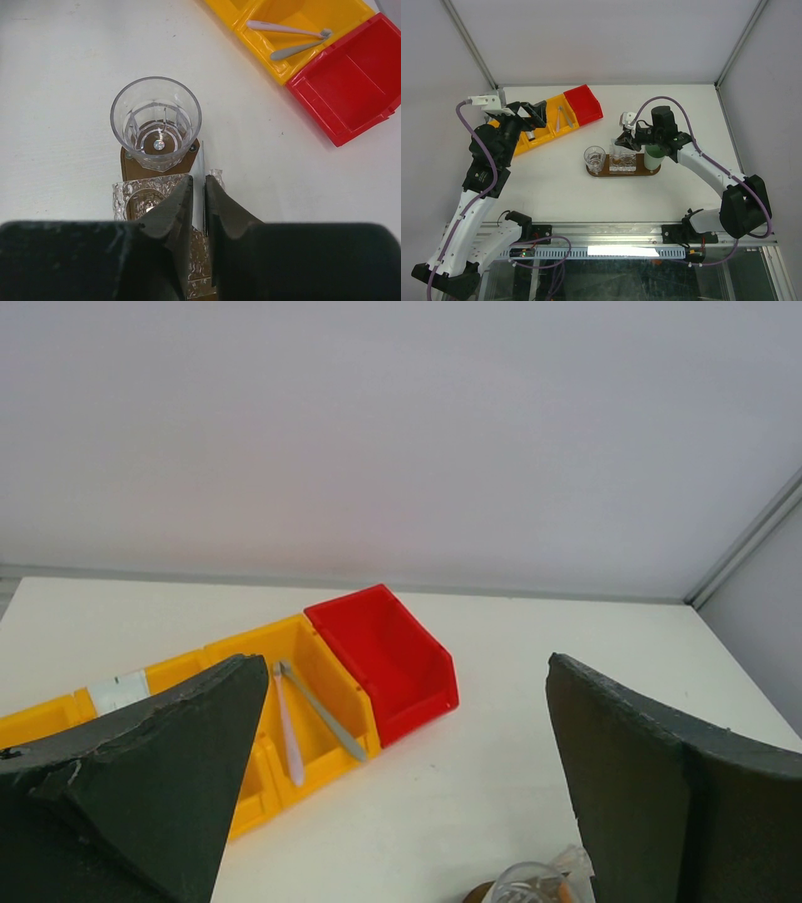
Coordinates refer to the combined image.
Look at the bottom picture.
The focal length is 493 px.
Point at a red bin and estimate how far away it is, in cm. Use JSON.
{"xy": [382, 658], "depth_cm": 65.8}
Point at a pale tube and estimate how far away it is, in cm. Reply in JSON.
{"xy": [119, 690], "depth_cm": 45.7}
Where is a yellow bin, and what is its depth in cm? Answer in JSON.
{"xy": [320, 665], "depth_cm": 56.6}
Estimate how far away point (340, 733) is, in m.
0.52
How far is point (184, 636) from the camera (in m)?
0.62
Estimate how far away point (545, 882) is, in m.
0.41
